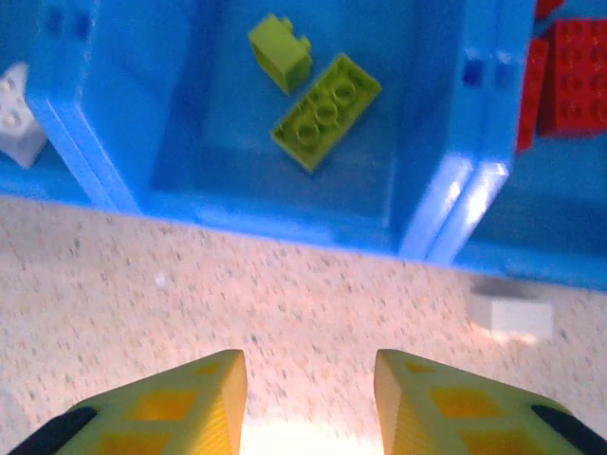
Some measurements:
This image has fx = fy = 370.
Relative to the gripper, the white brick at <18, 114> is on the left.
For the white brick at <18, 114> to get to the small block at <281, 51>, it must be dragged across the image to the right.
